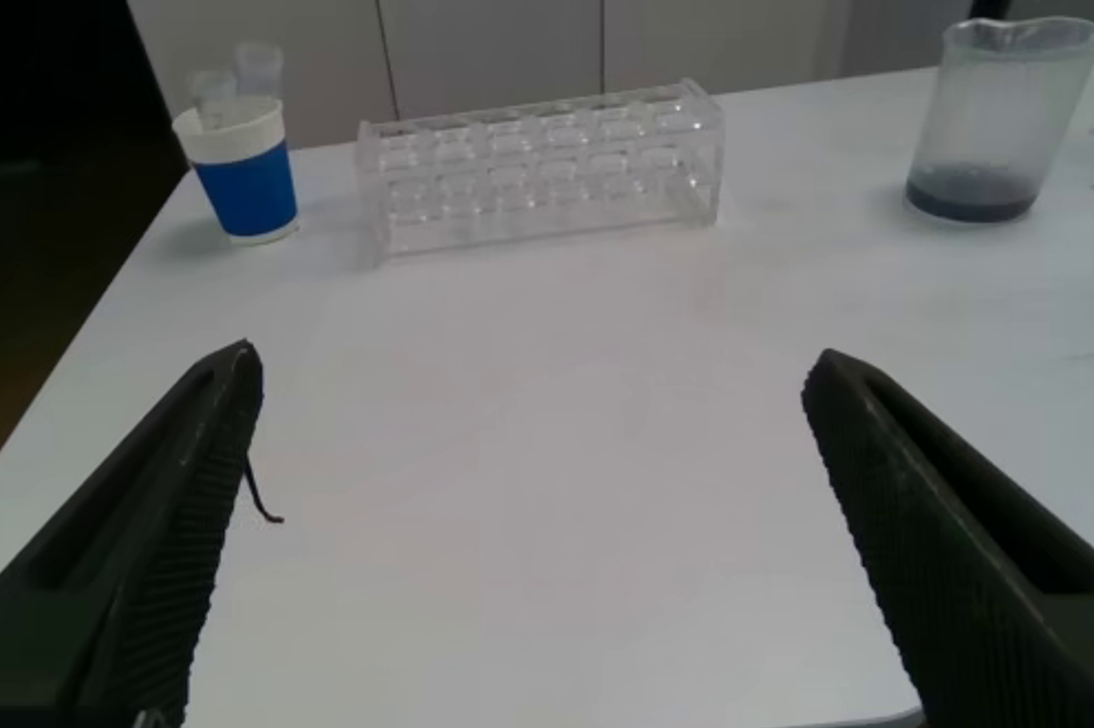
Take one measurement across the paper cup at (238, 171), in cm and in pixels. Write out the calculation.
Physical span ≈ 8.7 cm
Edge pixels: (229, 127), (255, 244)
Span in pixels = √((255 − 229)² + (244 − 127)²) = 120 px
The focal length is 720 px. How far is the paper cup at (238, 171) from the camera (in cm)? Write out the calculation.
Depth = focal length × physical span / span in pixels = 720 × 8.7 / 120 = 52.2 cm
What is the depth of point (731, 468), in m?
0.323
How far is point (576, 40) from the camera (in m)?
1.302
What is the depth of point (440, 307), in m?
0.447
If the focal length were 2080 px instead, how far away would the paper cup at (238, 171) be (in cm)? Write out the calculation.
Depth = focal length × physical span / span in pixels = 2080 × 8.7 / 120 = 150.8 cm
